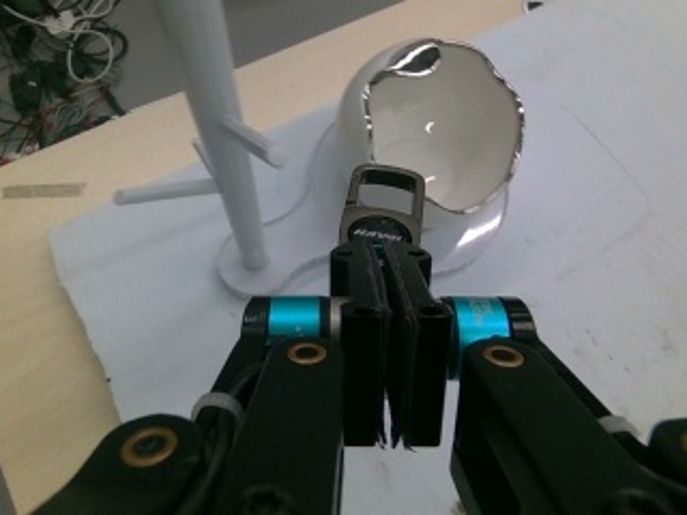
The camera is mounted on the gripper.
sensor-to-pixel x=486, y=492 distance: 69 mm
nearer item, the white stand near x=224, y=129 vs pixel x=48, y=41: the white stand near x=224, y=129
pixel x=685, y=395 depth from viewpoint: 363 mm
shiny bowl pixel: x=434, y=138
